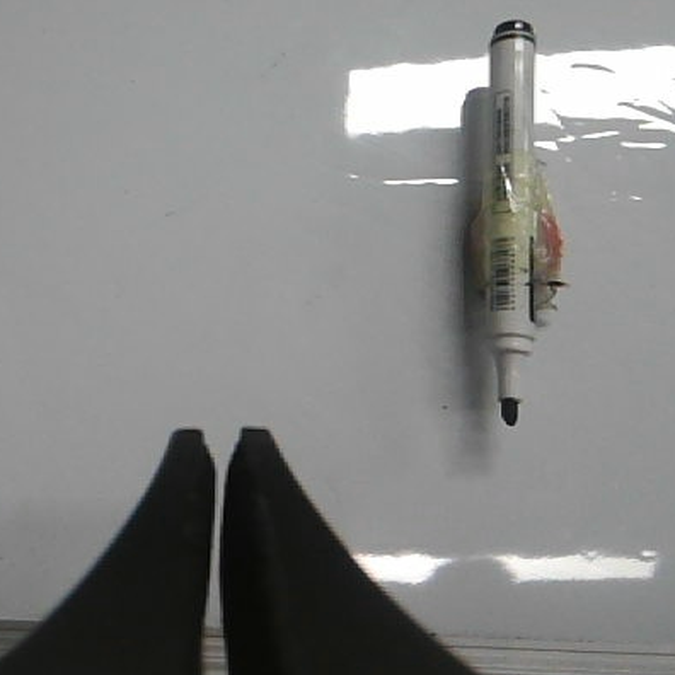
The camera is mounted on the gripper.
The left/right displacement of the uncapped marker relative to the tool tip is 0.089 m right.
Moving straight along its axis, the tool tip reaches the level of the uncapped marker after 0.142 m.
